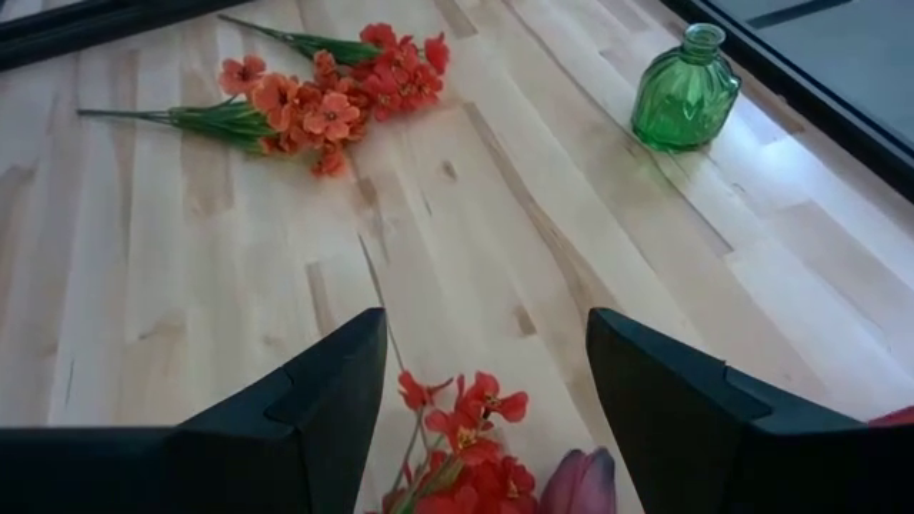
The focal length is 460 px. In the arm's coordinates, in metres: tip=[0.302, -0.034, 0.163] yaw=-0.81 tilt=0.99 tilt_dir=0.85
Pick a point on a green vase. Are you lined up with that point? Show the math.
Green vase: at (690, 80)
Going straight down, the gripper lands at: (515, 465)
Offset right in the picture ≈ 0.141 m
Offset up in the picture ≈ 0.237 m
Picture right, in the arm's axes = (cos(yaw), sin(yaw)) = (cos(-0.81), sin(-0.81)) = (0.689, -0.724)
Picture up, in the arm's axes = (-sin(yaw), cos(yaw)) = (0.724, 0.689)
Move = offset right · picture right + offset up · picture up = 0.141 · (0.689, -0.724) + 0.237 · (0.724, 0.689) = (0.269, 0.061) m
Target = tip + move = (0.302, -0.034) + (0.269, 0.061) = (0.571, 0.027) m
Distance to move = √(0.269² + 0.061²) = 0.276 m
Lined up (within 0.02 m)? 0.276 ≥ 0.02, so no
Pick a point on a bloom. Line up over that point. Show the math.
Bloom: at (579, 493)
Going straight down, the gripper lands at: (515, 465)
Offset right in the picture ≈ 0.029 m
Offset up in the picture ≈ -0.015 m
Picture right, in the arm's axes = (cos(yaw), sin(yaw)) = (cos(-0.81), sin(-0.81)) = (0.689, -0.724)
Picture up, in the arm's axes = (-sin(yaw), cos(yaw)) = (0.724, 0.689)
Move = offset right · picture right + offset up · picture up = 0.029 · (0.689, -0.724) + (-0.015) · (0.724, 0.689) = (0.009, -0.031) m
Target = tip + move = (0.302, -0.034) + (0.009, -0.031) = (0.311, -0.065) m
Distance to move = √(0.009² + (-0.031)²) = 0.032 m
Lined up before moving (within 0.02 m)? 0.032 ≥ 0.02, so no
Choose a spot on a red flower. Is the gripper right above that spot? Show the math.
Red flower: at (417, 393)
Going straight down, the gripper lands at: (515, 465)
Offset right in the picture ≈ -0.053 m
Offset up in the picture ≈ 0.043 m
Picture right, in the arm's axes = (cos(yaw), sin(yaw)) = (cos(-0.81), sin(-0.81)) = (0.689, -0.724)
Picture up, in the arm's axes = (-sin(yaw), cos(yaw)) = (0.724, 0.689)
Move = offset right · picture right + offset up · picture up = -0.053 · (0.689, -0.724) + 0.043 · (0.724, 0.689) = (-0.005, 0.068) m
Target = tip + move = (0.302, -0.034) + (-0.005, 0.068) = (0.297, 0.034) m
Distance to move = √((-0.005)² + 0.068²) = 0.068 m
Lined up (within 0.02 m)? 0.068 ≥ 0.02, so no
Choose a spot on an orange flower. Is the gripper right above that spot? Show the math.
Orange flower: at (239, 77)
Going straight down, the gripper lands at: (515, 465)
Offset right in the picture ≈ -0.188 m
Offset up in the picture ≈ 0.264 m
Picture right, in the arm's axes = (cos(yaw), sin(yaw)) = (cos(-0.81), sin(-0.81)) = (0.689, -0.724)
Picture up, in the arm's axes = (-sin(yaw), cos(yaw)) = (0.724, 0.689)
Move = offset right · picture right + offset up · picture up = -0.188 · (0.689, -0.724) + 0.264 · (0.724, 0.689) = (0.062, 0.318) m
Target = tip + move = (0.302, -0.034) + (0.062, 0.318) = (0.364, 0.284) m
Distance to move = √(0.062² + 0.318²) = 0.324 m
Lined up (within 0.02 m)? 0.324 ≥ 0.02, so no
